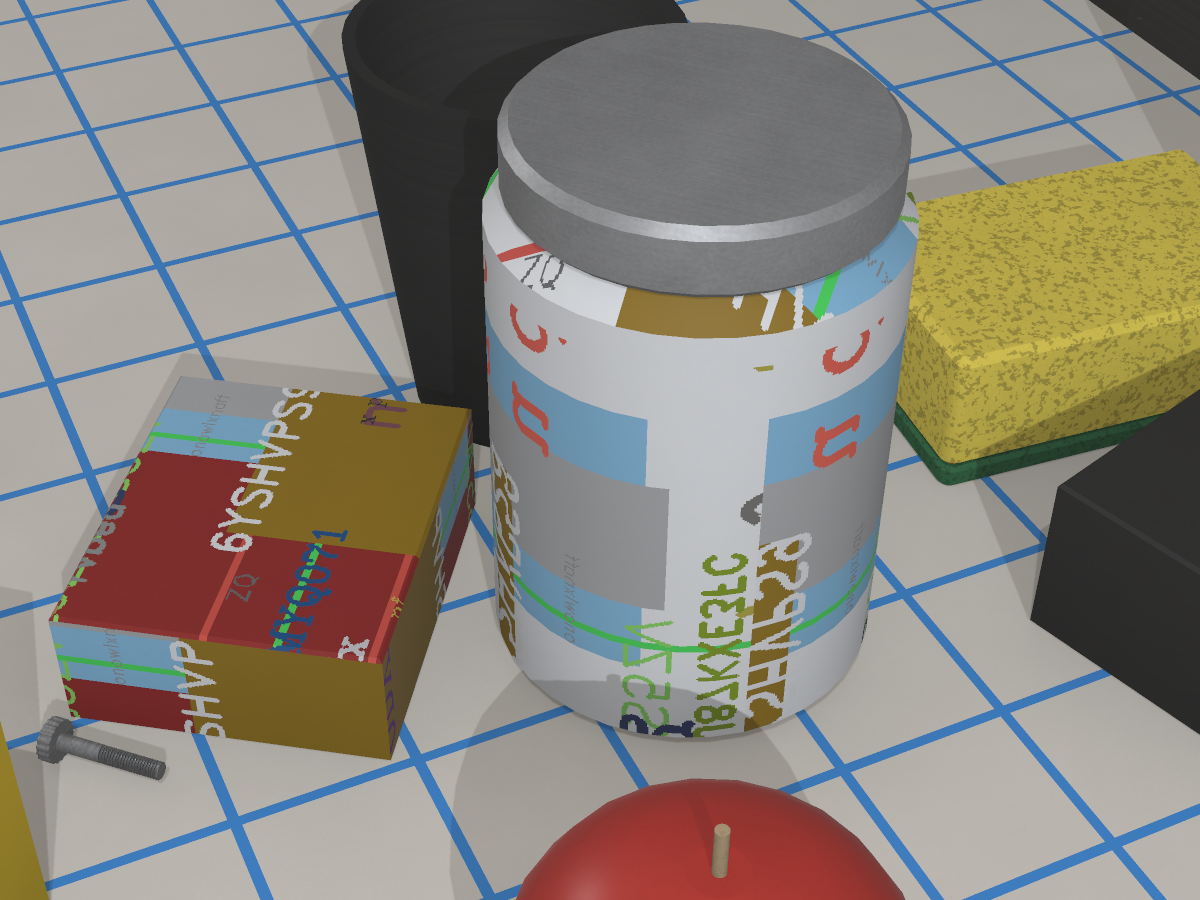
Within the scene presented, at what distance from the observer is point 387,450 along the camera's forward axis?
448 mm

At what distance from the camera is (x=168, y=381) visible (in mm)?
516

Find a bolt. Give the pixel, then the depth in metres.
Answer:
(65,742), 0.413 metres

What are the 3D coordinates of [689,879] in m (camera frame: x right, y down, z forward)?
(0.014, 0.067, 0.311)

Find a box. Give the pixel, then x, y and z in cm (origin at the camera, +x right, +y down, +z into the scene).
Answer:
(271, 568), at (-6.9, 2.5, 41.8)

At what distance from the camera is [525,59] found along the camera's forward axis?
49.4cm

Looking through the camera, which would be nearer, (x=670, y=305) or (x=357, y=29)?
(x=670, y=305)

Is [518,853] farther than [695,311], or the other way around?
[518,853]

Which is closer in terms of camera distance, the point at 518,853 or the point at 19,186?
the point at 518,853

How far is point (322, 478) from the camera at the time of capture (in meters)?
0.44

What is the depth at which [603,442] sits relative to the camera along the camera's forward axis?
0.37m

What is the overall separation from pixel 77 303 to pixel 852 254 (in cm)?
26.6

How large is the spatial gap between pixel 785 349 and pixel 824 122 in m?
0.04

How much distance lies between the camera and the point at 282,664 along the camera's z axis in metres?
0.40

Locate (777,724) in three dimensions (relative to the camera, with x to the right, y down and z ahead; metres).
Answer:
(0.038, 0.059, 0.427)

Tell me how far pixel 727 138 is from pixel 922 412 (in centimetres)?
14.4

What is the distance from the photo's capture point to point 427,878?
1.295 ft

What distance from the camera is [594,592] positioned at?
1.298 ft

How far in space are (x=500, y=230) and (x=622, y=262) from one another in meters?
0.03
